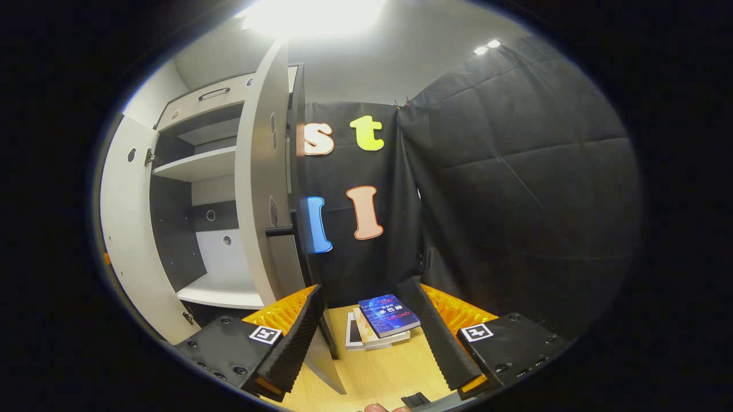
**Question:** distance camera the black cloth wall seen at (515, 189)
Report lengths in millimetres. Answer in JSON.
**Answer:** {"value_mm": 452}

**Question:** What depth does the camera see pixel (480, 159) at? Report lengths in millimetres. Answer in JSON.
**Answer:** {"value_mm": 567}

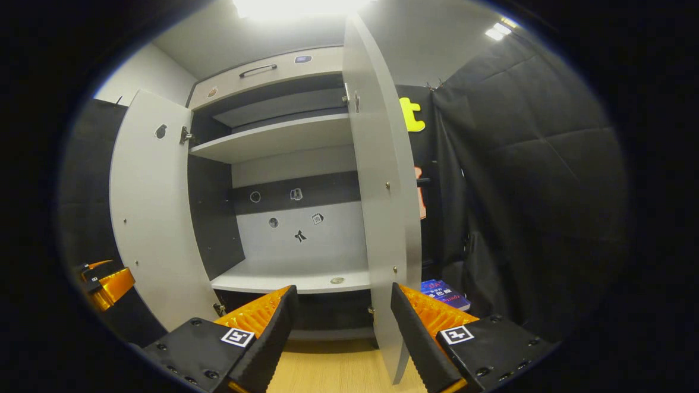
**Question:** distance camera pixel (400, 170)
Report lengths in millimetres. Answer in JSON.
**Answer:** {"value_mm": 150}

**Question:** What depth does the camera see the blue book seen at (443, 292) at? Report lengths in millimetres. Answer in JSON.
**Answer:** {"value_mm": 585}

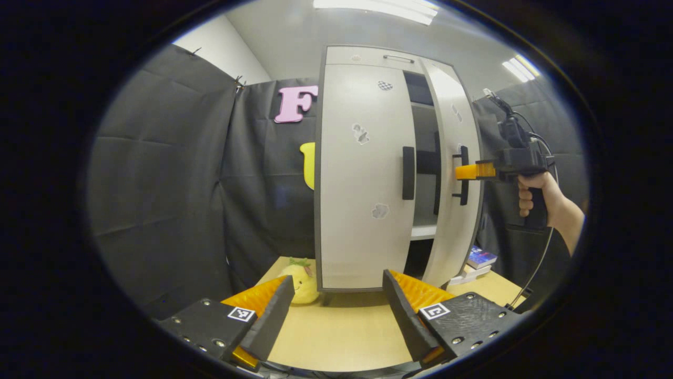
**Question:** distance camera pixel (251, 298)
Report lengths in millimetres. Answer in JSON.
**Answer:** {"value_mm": 76}

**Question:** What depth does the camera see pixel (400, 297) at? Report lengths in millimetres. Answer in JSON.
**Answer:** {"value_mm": 77}

